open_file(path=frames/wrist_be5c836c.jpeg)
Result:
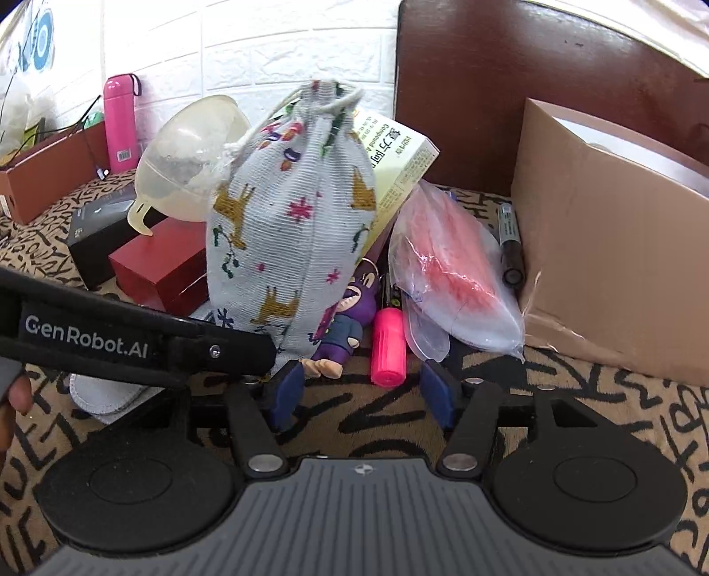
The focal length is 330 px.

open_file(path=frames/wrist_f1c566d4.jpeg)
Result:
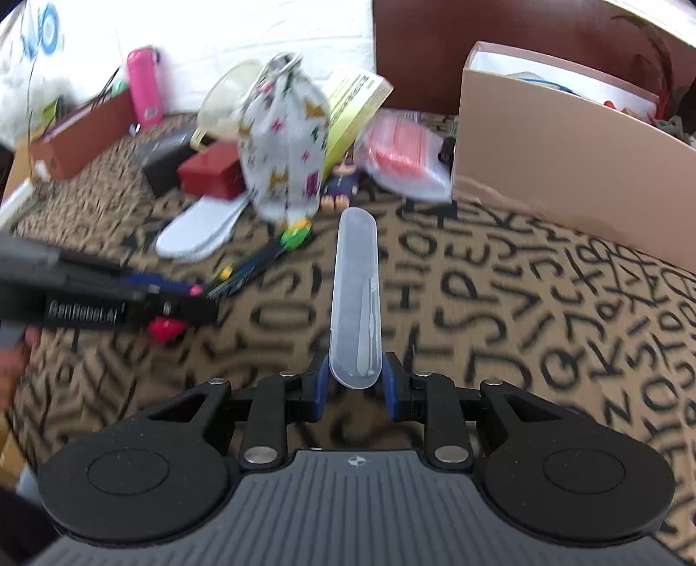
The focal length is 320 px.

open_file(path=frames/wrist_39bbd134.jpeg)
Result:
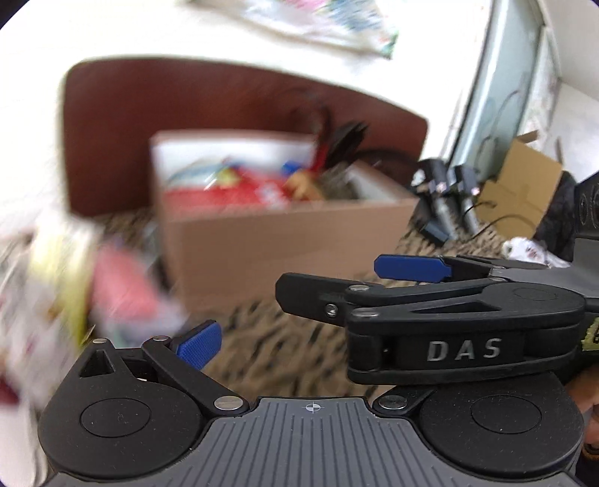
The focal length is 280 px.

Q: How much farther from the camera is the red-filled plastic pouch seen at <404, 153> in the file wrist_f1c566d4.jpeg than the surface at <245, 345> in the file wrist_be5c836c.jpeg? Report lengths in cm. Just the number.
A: 13.5
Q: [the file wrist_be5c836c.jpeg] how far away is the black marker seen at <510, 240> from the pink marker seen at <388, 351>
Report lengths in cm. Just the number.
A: 12.1
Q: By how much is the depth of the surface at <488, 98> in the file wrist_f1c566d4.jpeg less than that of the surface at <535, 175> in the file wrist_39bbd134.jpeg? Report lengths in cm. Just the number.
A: 81.6
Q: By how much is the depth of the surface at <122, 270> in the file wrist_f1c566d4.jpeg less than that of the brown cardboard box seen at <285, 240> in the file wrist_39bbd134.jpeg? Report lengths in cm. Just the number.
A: 9.5
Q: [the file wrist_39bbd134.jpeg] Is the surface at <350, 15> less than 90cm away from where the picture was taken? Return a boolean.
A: true
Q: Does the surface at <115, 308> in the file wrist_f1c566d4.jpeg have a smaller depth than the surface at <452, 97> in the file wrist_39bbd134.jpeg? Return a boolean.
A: true
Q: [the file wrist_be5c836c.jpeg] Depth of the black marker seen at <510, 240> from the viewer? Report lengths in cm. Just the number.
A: 21.2
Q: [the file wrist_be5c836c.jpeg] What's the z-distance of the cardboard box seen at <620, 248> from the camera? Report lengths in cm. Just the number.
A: 12.1
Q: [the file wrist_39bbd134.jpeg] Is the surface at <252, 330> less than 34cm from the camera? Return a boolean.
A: true
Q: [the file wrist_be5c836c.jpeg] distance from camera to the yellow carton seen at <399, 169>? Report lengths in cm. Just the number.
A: 15.7
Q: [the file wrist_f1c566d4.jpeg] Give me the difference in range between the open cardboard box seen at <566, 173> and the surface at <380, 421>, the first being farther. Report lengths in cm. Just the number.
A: 6.3
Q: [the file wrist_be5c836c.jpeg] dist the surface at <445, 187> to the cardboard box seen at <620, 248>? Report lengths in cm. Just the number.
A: 27.5
